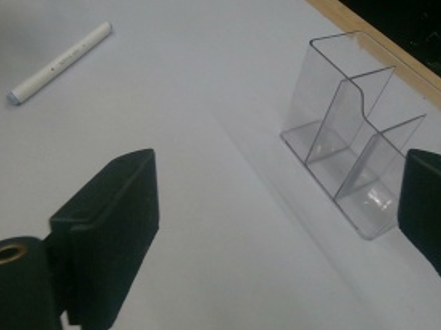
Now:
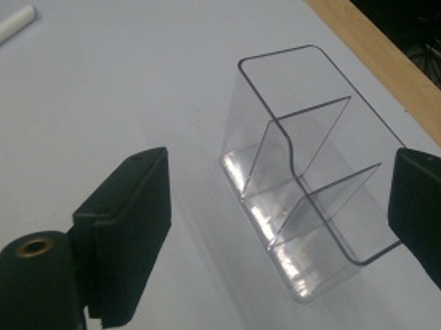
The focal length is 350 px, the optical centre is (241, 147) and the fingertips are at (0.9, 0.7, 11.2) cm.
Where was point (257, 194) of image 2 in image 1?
[318, 160]
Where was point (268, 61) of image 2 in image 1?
[331, 41]
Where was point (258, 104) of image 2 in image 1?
[332, 70]
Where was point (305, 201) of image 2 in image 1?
[376, 137]
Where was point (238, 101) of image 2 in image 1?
[308, 74]
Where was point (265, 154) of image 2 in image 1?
[335, 111]
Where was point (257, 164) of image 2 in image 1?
[321, 133]
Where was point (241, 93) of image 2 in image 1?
[311, 67]
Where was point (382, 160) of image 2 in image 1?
[426, 112]
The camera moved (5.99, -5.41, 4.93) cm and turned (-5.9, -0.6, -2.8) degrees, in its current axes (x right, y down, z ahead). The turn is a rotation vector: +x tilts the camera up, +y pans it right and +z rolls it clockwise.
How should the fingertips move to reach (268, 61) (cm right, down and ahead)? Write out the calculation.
Same point in image 1: (331, 41)
Lens distortion: small
With the camera's turn undone = (331, 41) rotated by (5.9, 0.6, 2.8) degrees = (345, 5)
Shift in x = 345 - 268 = 77 px
Pixels from centre = 345 - 241 = 104 px
Depth = (focal length * move right - pixels from centre * move ahead) / shift = (350 * 5.99 - 104 * 4.93) / 77 = (2096.5 - 512.72) / 77 = 1583.78 / 77 = 20.6 cm
Right of the camera = (x - centre x) * depth / focal length = (268 - 241) * 20.6 / 350 = 1.6 cm
Down from the camera = (y - centre y) * depth / focal length = (61 - 147) * 20.6 / 350 = -5.1 cm
Offset = (right, down, depth) - fingertips = (1.6, -5.1, 20.6) - (0.9, 0.7, 11.2) = (0.7, -5.8, 9.4) cm
Between the fingers? no
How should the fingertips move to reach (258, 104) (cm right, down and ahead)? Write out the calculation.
Same point in image 1: (332, 70)
Lens distortion: small
With the camera's turn undone = (332, 70) rotated by (5.9, 0.6, 2.8) degrees = (343, 36)
Shift in x = 343 - 258 = 85 px
Pixels from centre = 343 - 241 = 102 px
Depth = (focal length * move right - pixels from centre * move ahead) / shift = (350 * 5.99 - 102 * 4.93) / 85 = (2096.5 - 502.86) / 85 = 1593.64 / 85 = 18.7 cm
Right of the camera = (x - centre x) * depth / focal length = (258 - 241) * 18.7 / 350 = 0.9 cm
Down from the camera = (y - centre y) * depth / focal length = (104 - 147) * 18.7 / 350 = -2.3 cm
Offset = (right, down, depth) - fingertips = (0.9, -2.3, 18.7) - (0.9, 0.7, 11.2) = (0.0, -3.0, 7.5) cm
Between the fingers? no
